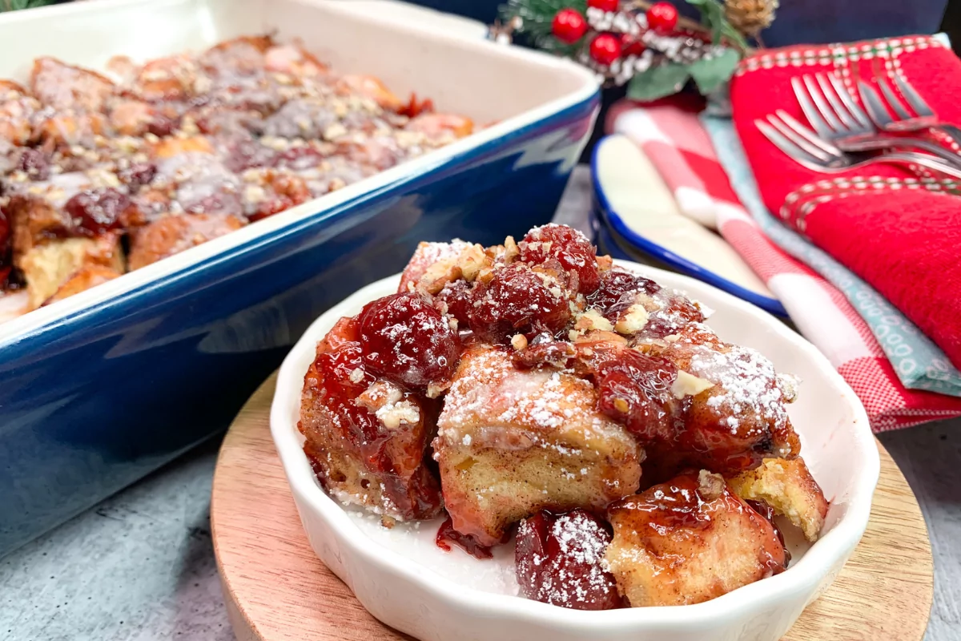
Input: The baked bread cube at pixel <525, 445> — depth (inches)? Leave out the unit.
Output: 7.7
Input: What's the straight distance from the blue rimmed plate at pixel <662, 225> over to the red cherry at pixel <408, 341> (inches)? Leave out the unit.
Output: 5.8
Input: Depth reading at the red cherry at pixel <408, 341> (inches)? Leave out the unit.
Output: 8.3
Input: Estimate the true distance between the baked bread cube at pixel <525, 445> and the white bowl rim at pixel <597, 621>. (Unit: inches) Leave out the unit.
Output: 1.4
